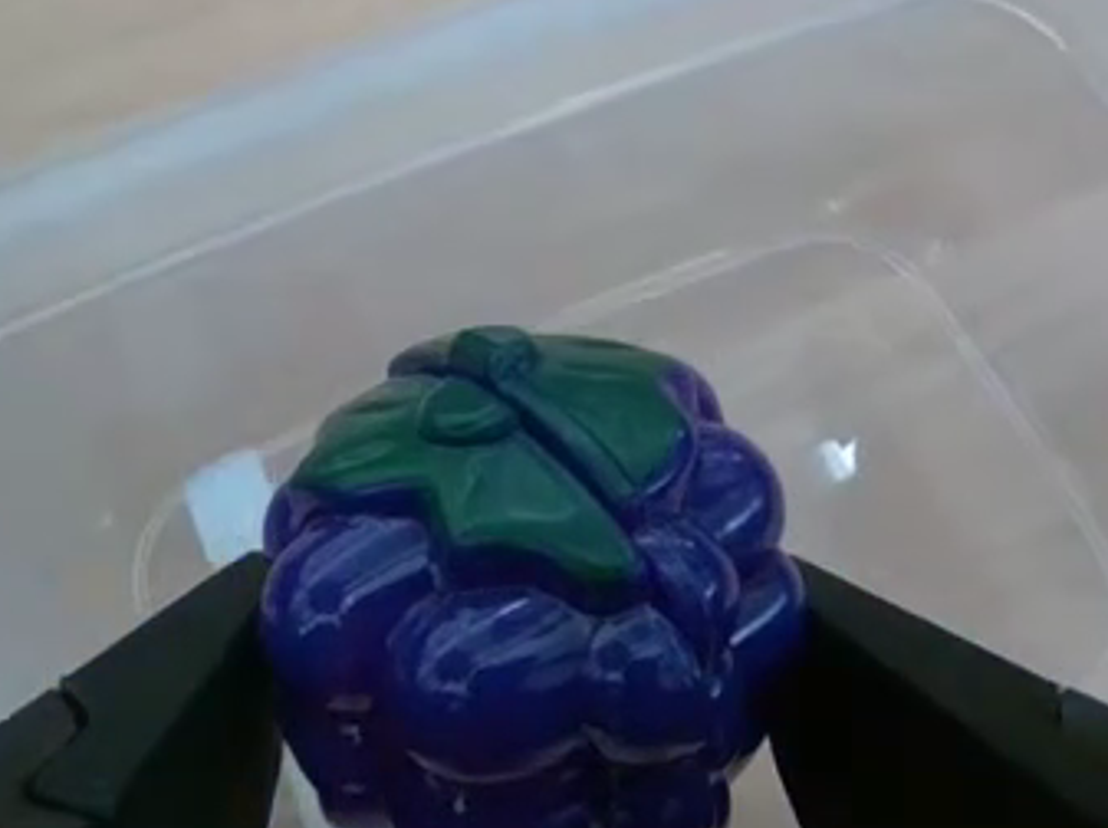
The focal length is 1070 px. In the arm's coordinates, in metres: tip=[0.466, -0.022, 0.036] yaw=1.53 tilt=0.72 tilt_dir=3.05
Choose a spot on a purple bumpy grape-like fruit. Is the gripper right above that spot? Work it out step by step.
Purple bumpy grape-like fruit: at (530, 632)
Where the gripper would land: (537, 611)
Offset right in the image ≈ -0.005 m
Offset up in the image ≈ -0.008 m
Image right, in the arm's axes = (cos(yaw), sin(yaw)) = (cos(1.53), sin(1.53)) = (0.041, 0.999)
Image up, in the arm's axes = (-sin(yaw), cos(yaw)) = (-0.999, 0.041)
Move = offset right × image right + offset up × image up = -0.005 × (0.041, 0.999) + (-0.008) × (-0.999, 0.041) = (0.008, -0.005) m
Goal = tip + move = (0.466, -0.022) + (0.008, -0.005) = (0.474, -0.027) m
Length of the move = √(0.008² + (-0.005)²) = 0.009 m
Lined up (within 0.02 m)? 0.009 < 0.02, so yes
